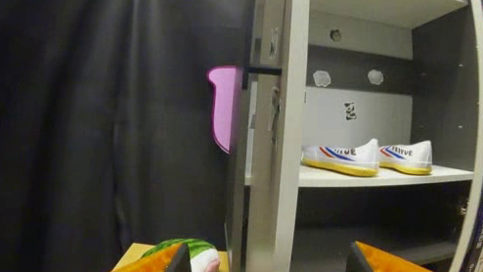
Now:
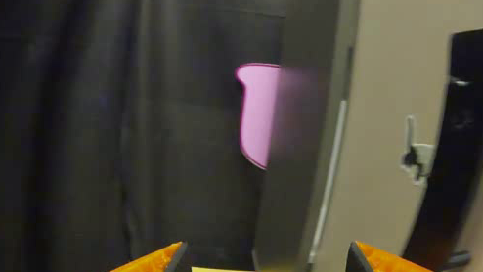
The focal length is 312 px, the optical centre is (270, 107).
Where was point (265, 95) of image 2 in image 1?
[230, 91]
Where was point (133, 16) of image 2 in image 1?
[124, 35]
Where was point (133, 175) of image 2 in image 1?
[124, 168]
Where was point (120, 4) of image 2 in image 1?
[114, 24]
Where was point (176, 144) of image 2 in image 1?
[160, 138]
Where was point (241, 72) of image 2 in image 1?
[212, 74]
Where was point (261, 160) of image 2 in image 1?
[227, 146]
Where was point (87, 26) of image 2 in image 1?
[88, 39]
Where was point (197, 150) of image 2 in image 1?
[179, 143]
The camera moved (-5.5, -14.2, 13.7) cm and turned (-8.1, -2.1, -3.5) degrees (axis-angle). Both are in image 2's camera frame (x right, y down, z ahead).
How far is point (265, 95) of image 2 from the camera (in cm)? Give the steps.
Same point in image 1: (230, 91)
Lens distortion: small
Corrected for the turn = (230, 91) rotated by (8.1, 2.1, 3.5) degrees = (243, 44)
Parallax in y = 44 − 95 = -51 px
Pixels from centre = 44 − 107 = -63 px
Depth = (focal length × move down − pixels from centre × move ahead) ÷ parallax = (312 × (-14.2) − (-63) × 13.7) ÷ (-51) = (-4430.4 − (-863.1)) ÷ (-51) = -3567.3 ÷ (-51) = 69.9 cm
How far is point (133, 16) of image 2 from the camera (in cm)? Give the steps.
Same point in image 1: (124, 35)
Lens distortion: too large to triangulate
Depth by eye ≈ 70.4 cm
